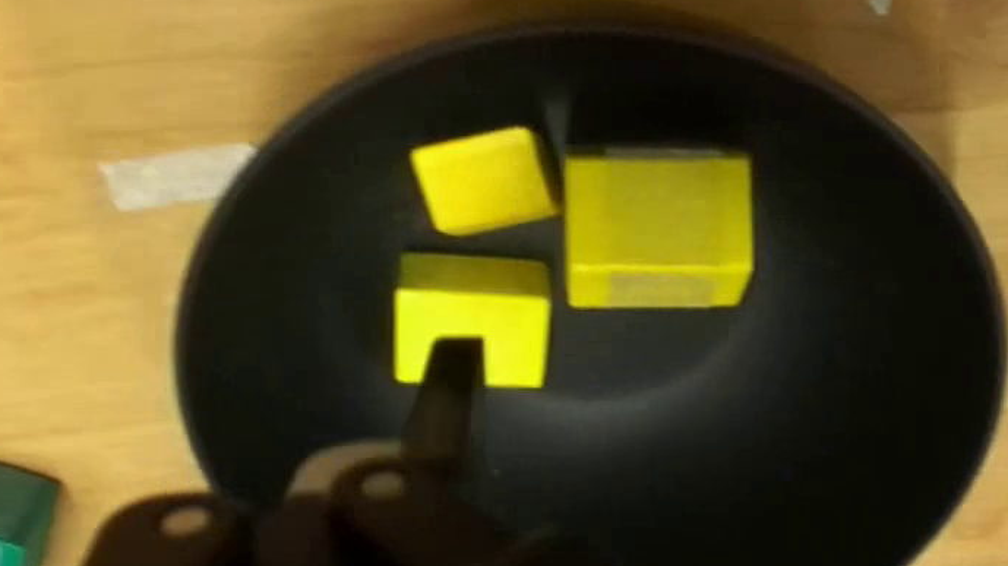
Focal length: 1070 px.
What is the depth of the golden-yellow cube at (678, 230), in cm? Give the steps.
Physical span ~ 4.0 cm
Edges: (565, 230), (751, 230)
Span in pixels = 751 - 565 = 186 px
Depth = focal length * physical span / span in pixels = 1070 * 4.0 / 186 = 23.0 cm
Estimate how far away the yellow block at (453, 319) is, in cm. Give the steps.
Physical span ~ 3.6 cm
Edges: (395, 317), (547, 324)
Span in pixels = sqrt((547 - 395)**2 + (324 - 317)**2) = 152 px
Depth = focal length * physical span / span in pixels = 1070 * 3.6 / 152 = 25.3 cm
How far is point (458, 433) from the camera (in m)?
0.128
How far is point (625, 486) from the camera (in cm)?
30.3
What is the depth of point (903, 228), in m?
0.231
